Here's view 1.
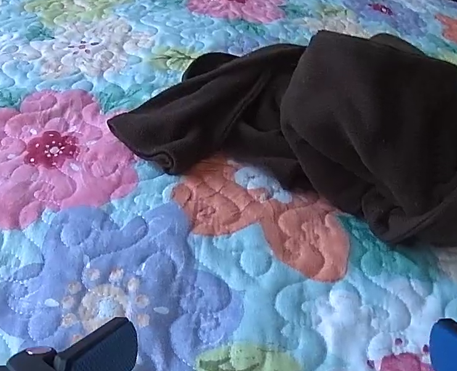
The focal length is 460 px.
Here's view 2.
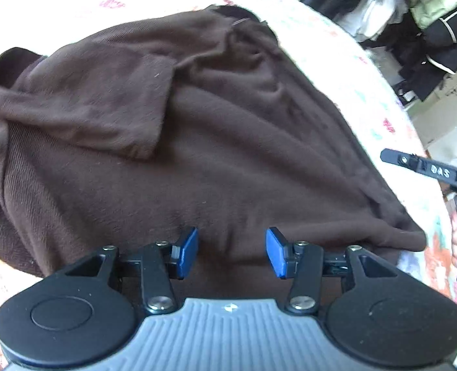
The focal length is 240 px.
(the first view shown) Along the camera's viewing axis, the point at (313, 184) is 12.8 inches out.
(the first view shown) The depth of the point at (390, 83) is 10.7 inches.
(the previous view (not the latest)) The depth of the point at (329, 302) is 10.8 inches.
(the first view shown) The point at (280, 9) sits 23.4 inches from the camera.
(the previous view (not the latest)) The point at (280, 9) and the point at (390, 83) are 14.5 inches apart.
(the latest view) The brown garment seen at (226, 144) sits 8.1 inches from the camera.
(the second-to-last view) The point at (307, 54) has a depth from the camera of 11.5 inches.
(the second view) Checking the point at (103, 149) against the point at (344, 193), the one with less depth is the point at (103, 149).
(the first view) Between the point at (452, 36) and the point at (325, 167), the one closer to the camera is the point at (325, 167).
